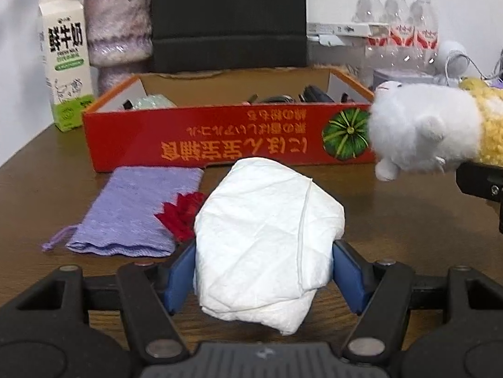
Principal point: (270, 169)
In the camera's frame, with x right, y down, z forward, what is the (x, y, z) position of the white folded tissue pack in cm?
(0.1, 3.4, 15.1)

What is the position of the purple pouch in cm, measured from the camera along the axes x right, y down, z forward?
(-11.5, 4.2, 28.7)

